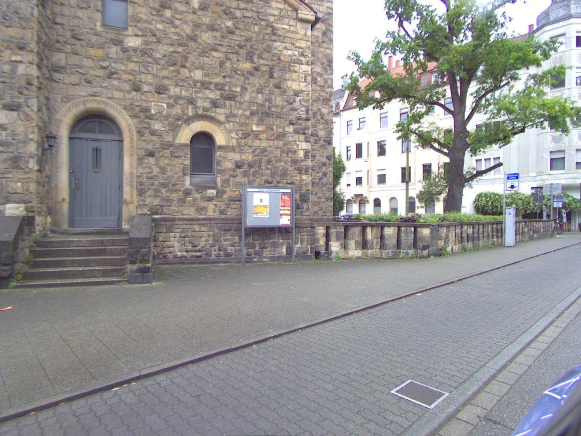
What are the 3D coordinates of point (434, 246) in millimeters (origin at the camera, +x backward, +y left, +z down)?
(-12233, -4715, 914)

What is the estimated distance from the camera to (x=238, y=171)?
31.5 ft

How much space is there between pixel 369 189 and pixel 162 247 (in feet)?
140

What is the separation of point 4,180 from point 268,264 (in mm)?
6007

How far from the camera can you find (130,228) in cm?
669

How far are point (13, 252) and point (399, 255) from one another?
9727mm

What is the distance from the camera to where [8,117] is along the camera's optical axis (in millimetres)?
6853

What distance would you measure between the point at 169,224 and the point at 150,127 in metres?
2.38

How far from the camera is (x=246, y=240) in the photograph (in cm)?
958

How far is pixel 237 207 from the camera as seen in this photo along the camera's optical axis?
31.5ft

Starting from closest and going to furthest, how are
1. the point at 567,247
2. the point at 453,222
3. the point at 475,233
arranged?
the point at 453,222 < the point at 475,233 < the point at 567,247

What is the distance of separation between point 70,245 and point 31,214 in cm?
97

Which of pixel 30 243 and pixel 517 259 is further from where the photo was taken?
pixel 517 259

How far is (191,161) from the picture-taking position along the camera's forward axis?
30.9 ft

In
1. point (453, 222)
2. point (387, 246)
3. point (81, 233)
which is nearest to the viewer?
point (81, 233)

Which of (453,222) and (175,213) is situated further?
(453,222)

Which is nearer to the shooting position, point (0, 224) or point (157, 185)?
point (0, 224)

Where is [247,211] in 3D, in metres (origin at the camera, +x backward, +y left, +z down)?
(-9.34, 1.13, -0.16)

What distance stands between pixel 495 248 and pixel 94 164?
14.6 m

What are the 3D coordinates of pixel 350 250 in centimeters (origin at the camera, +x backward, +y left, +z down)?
(-1075, -175, 93)

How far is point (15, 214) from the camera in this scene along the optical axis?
6.89m

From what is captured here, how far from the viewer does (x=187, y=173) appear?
29.9ft

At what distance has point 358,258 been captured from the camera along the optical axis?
35.5ft
